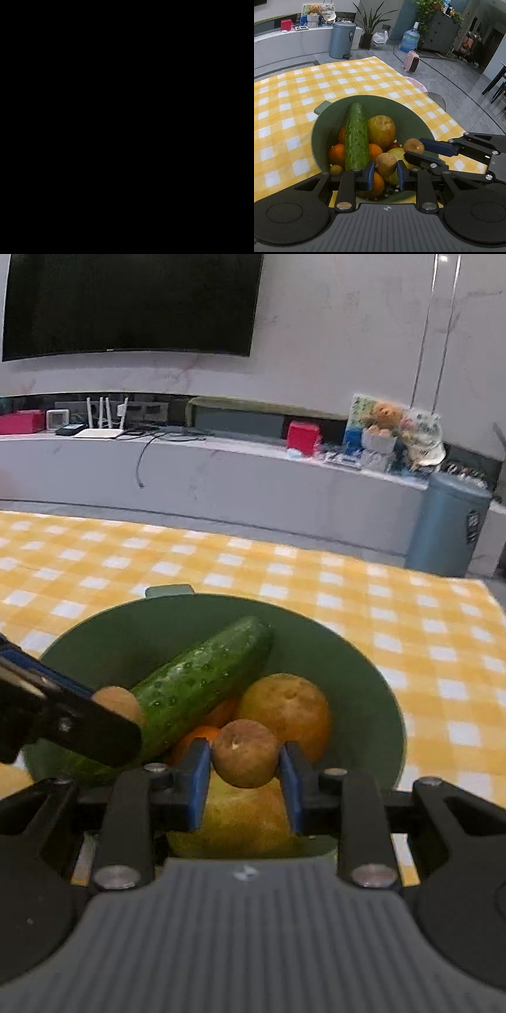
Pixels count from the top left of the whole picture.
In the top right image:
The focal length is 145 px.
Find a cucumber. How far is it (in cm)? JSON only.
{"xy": [356, 135], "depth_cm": 20.6}
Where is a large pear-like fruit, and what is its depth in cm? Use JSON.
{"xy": [381, 131], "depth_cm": 24.7}
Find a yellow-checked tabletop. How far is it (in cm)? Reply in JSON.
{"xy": [279, 108], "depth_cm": 27.5}
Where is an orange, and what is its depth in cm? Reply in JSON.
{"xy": [376, 184], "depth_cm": 20.2}
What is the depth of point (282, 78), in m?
0.346
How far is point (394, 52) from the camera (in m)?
1.991
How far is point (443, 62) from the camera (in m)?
2.551
